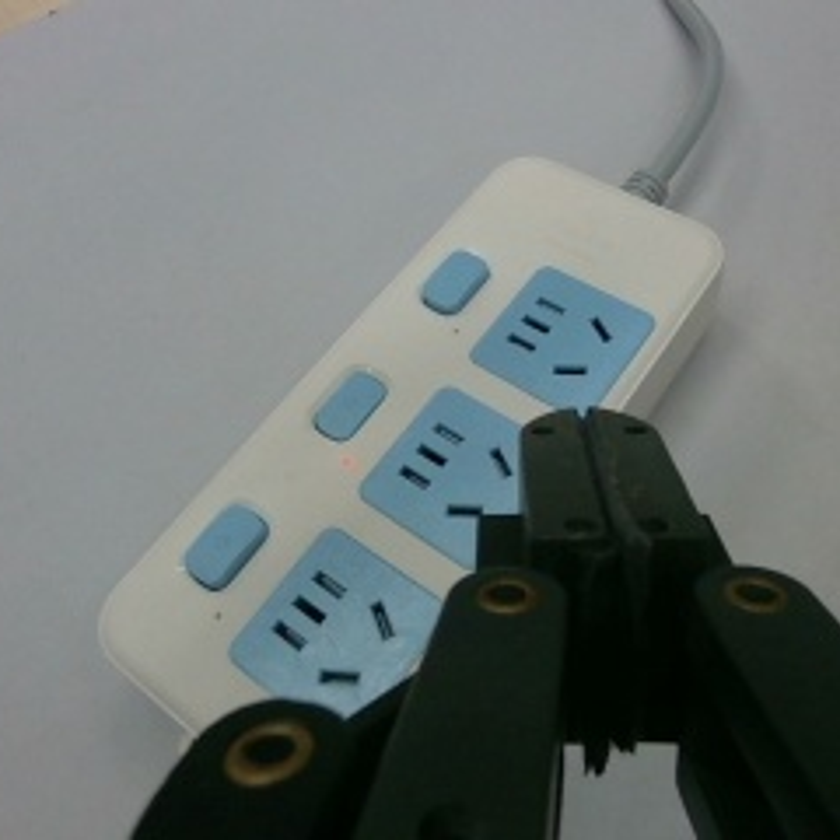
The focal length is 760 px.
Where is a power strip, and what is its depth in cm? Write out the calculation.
Location: (540, 316)
Edge pixels: (176, 719), (650, 204)
Apparent size = sqrt((650 - 176)^2 + (719 - 204)^2) = 700 px
Real size ≈ 16.7 cm
Depth = focal length * real size / apparent size = 760 * 16.7 / 700 = 18.1 cm
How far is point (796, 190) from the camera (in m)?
0.24
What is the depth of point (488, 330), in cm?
18.9
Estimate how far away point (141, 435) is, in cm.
21.9
